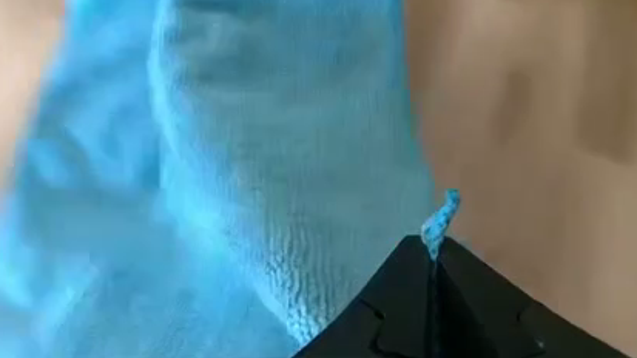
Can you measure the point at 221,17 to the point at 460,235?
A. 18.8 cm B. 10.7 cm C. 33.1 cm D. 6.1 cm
A
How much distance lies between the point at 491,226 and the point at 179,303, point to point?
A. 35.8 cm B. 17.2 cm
B
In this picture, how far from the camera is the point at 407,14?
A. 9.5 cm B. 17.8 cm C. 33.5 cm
C
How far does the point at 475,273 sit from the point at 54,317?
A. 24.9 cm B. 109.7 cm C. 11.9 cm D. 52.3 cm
A
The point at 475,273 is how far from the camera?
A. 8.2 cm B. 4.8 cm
A
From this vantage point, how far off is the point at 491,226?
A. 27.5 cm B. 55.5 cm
A
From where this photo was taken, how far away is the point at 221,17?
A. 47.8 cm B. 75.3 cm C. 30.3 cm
C
